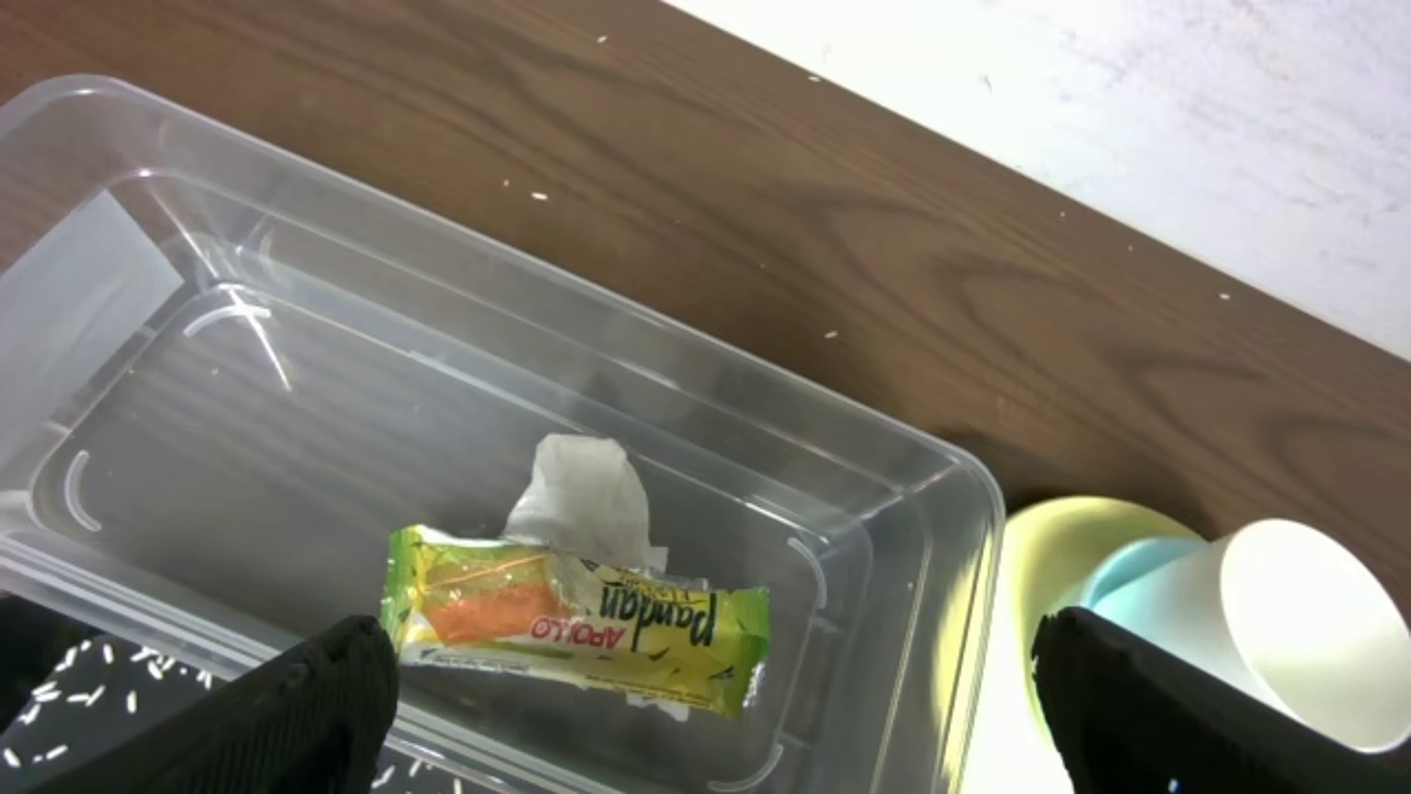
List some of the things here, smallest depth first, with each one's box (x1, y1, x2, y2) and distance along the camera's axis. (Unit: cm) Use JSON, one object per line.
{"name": "yellow green snack packet", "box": [381, 525, 769, 717], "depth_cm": 24.3}
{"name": "white cup", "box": [1094, 521, 1411, 752], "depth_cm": 24.7}
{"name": "white crumpled tissue", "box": [503, 434, 690, 721], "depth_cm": 26.7}
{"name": "clear plastic container", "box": [0, 77, 1003, 792], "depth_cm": 29.0}
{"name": "light blue cup", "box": [1060, 538, 1206, 609], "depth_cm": 29.3}
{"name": "yellow plate", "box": [961, 496, 1199, 794], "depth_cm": 33.5}

